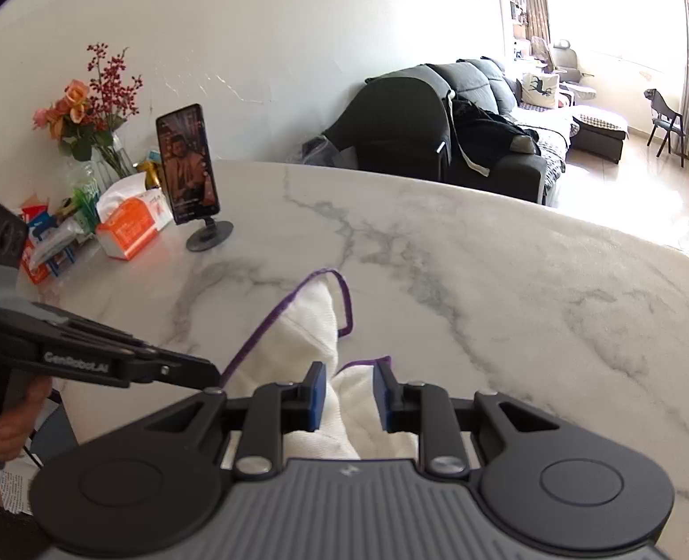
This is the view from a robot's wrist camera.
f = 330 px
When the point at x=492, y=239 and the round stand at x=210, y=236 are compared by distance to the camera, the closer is the point at x=492, y=239.
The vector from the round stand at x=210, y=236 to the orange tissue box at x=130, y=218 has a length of 7.1 inches.
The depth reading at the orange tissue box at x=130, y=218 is 19.8 inches.
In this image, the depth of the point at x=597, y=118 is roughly 82.6 inches.
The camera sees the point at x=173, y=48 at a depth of 26.7 inches.
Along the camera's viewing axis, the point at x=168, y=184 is 16.9 inches out.
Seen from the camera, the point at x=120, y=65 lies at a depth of 19.4 inches.
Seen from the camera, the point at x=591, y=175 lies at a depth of 81.8 inches.
